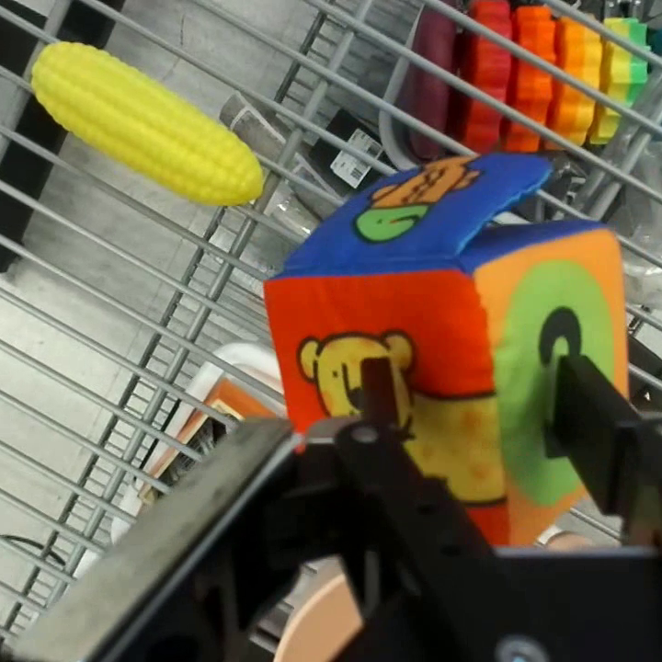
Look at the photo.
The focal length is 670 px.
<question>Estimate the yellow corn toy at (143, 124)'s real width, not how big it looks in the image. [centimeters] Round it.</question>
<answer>3 centimeters.</answer>
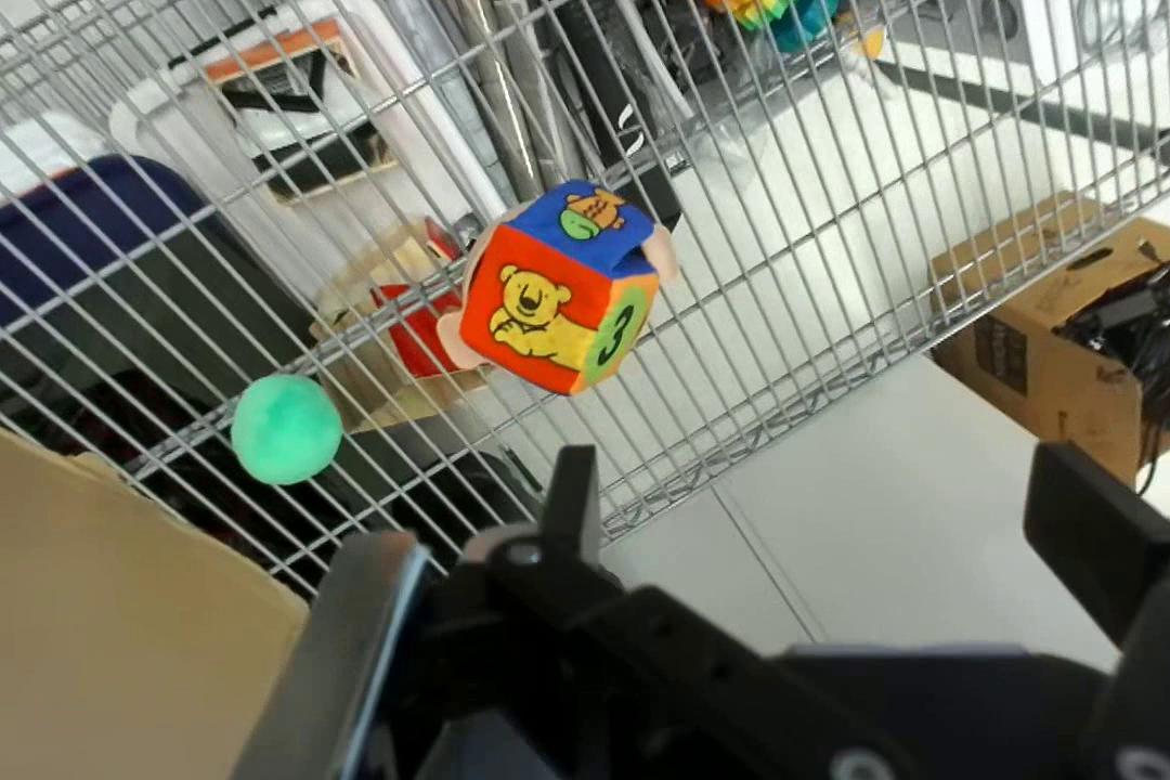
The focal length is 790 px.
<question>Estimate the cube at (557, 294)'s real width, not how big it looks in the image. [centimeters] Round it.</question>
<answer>11 centimeters.</answer>
